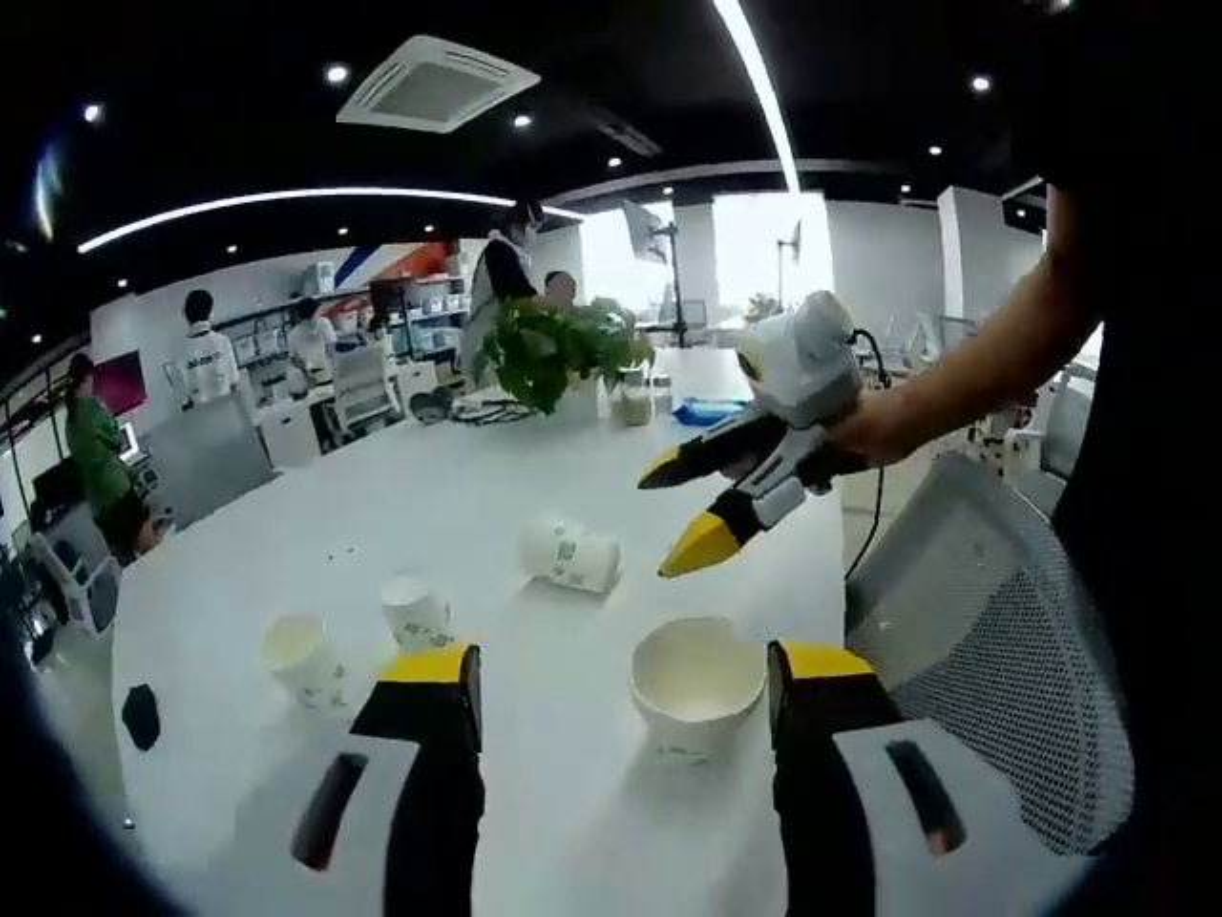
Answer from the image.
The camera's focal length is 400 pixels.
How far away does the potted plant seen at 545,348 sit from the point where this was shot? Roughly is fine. 30 inches.
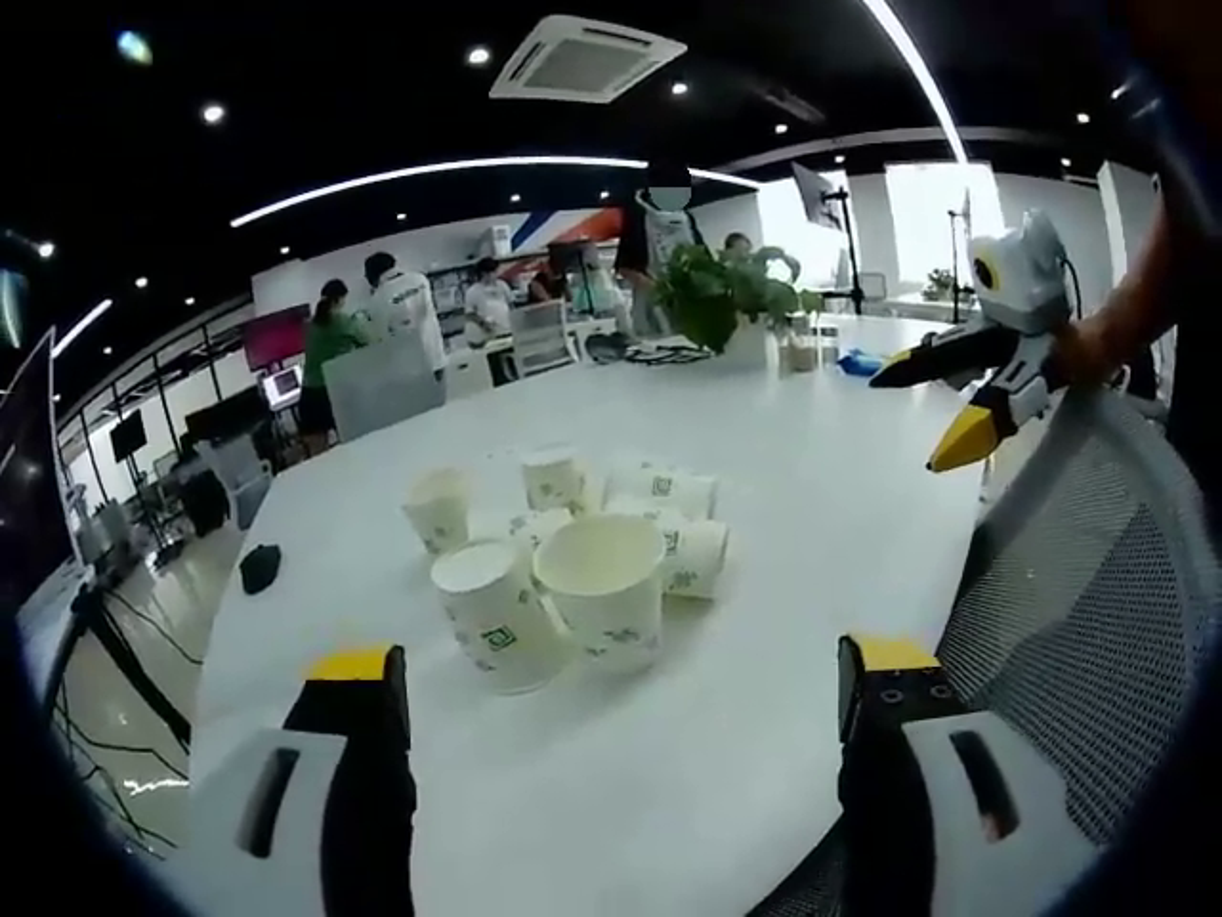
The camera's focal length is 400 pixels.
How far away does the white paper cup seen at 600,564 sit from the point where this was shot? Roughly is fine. 9 inches.
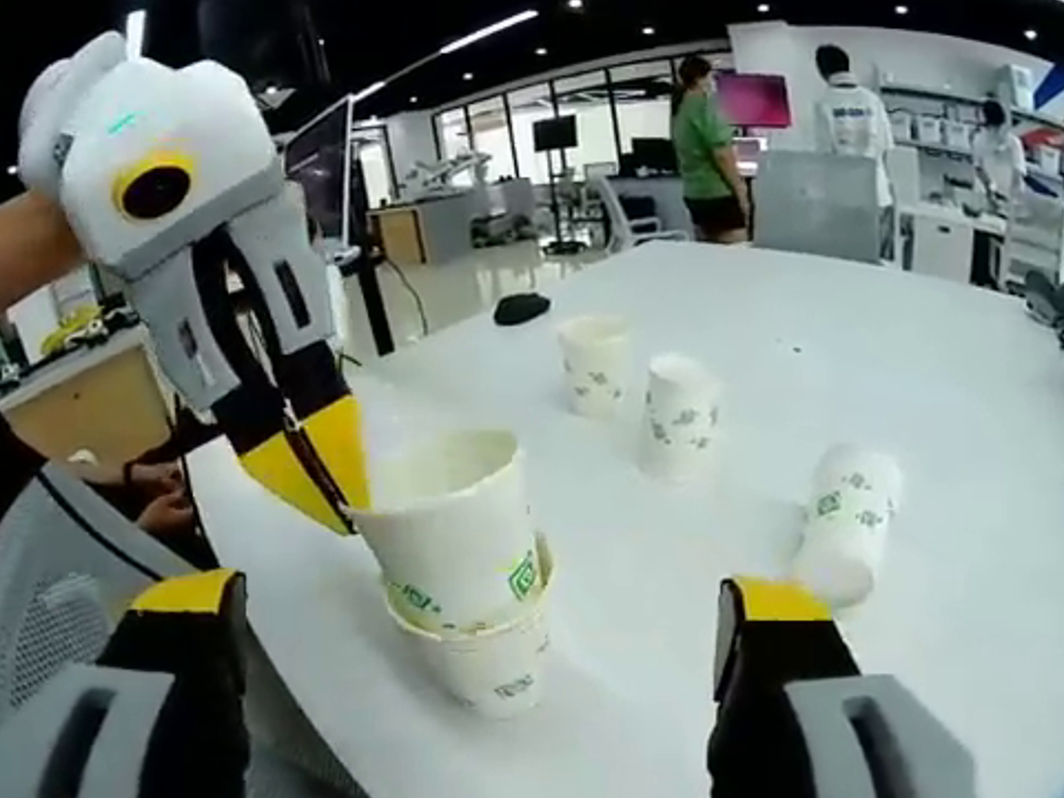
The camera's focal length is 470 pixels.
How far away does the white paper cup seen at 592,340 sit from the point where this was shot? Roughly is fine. 17 inches.
